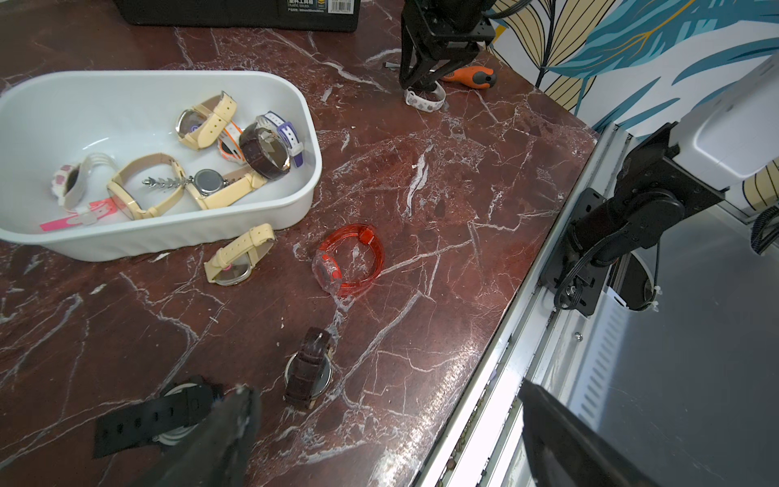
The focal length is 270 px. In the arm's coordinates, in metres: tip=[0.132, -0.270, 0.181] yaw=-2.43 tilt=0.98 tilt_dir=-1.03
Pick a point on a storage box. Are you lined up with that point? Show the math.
Storage box: at (168, 236)
Where the gripper would land if it went straight down: (341, 397)
Gap right in the picture ≈ -0.162 m
Gap up in the picture ≈ 0.116 m
Picture right, in the arm's axes = (cos(yaw), sin(yaw)) = (cos(-2.43), sin(-2.43)) = (-0.757, -0.653)
Picture up, in the arm's axes = (-sin(yaw), cos(yaw)) = (0.653, -0.757)
Move = gap right × picture right + gap up × picture up = -0.162 × (-0.757, -0.653) + 0.116 × (0.653, -0.757) = (0.198, 0.018) m
Target = tip + move = (0.132, -0.270) + (0.198, 0.018) = (0.330, -0.252) m
Length of the move = √(0.198² + 0.018²) = 0.199 m
Lined up (within 0.02 m)? 0.199 ≥ 0.02, so no
